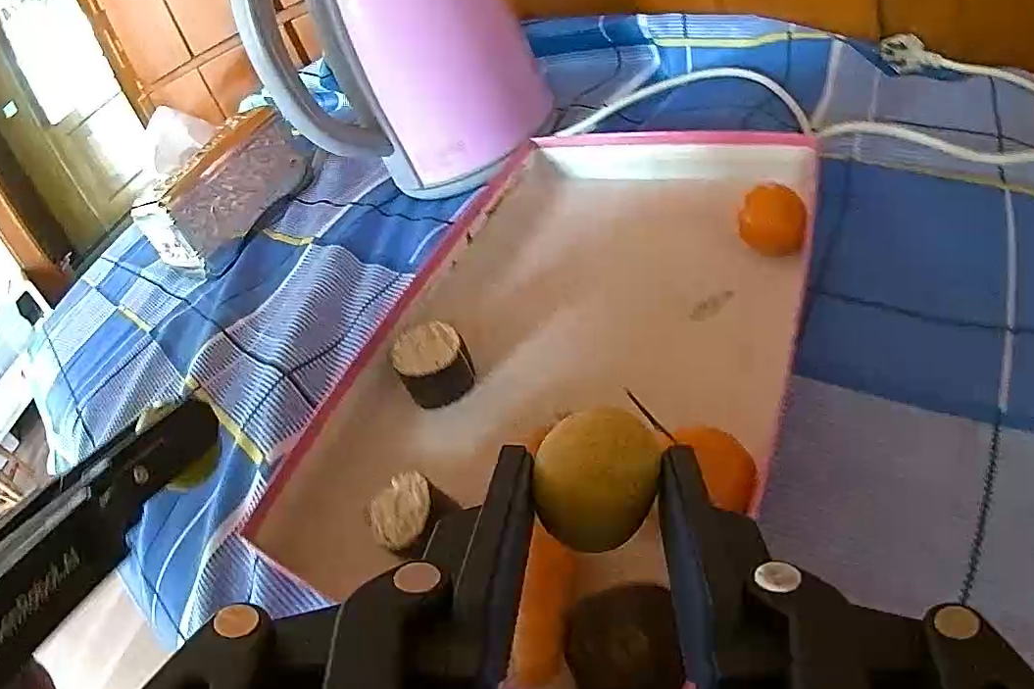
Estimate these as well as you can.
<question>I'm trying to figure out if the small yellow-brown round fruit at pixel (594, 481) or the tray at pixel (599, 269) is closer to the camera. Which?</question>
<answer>the small yellow-brown round fruit</answer>
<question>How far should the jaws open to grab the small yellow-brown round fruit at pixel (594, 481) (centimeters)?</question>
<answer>about 2.4 centimetres</answer>
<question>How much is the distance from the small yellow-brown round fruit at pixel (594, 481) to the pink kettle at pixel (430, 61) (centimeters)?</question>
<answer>about 34.8 centimetres</answer>
